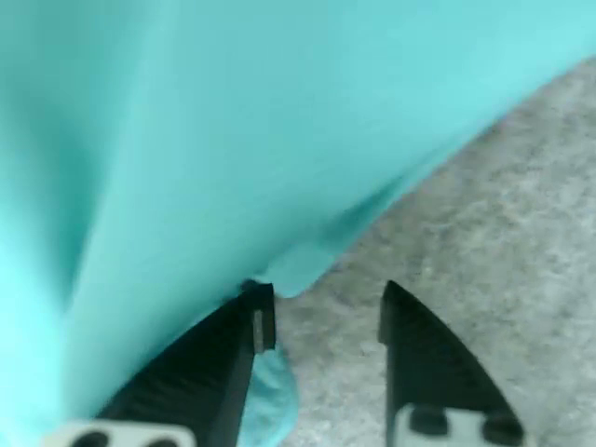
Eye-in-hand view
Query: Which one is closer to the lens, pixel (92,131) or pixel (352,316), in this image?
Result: pixel (92,131)
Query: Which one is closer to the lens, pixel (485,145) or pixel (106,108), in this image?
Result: pixel (106,108)
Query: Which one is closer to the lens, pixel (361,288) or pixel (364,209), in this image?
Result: pixel (364,209)
